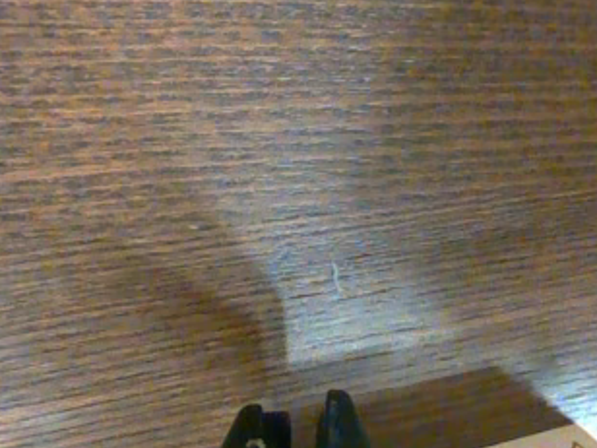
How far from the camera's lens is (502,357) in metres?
0.121

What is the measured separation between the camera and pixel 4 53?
7.6cm

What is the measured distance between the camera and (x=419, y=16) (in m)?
0.093

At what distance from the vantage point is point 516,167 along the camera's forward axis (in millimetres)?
107

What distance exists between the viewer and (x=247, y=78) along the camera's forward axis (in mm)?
87

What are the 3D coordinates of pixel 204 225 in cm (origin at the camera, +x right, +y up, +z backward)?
(-1.4, 0.0, -9.2)

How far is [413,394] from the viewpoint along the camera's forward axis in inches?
4.60

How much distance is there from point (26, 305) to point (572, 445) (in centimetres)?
10.6

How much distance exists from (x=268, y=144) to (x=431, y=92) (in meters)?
0.027

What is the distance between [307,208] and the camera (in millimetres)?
97

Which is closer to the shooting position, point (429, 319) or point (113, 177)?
point (113, 177)

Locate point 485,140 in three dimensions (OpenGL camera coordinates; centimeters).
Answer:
(3.0, 1.4, -10.3)

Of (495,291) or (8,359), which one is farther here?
(495,291)

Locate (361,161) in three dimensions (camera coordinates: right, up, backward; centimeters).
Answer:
(1.0, 1.0, -9.7)

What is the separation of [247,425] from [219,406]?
2.0 cm

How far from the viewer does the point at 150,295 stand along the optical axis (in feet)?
0.305

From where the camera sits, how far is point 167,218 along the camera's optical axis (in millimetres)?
90

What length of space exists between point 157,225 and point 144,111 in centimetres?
1.6

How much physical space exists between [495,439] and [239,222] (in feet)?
0.240

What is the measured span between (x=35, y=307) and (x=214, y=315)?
26mm

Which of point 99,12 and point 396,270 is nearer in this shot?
point 99,12
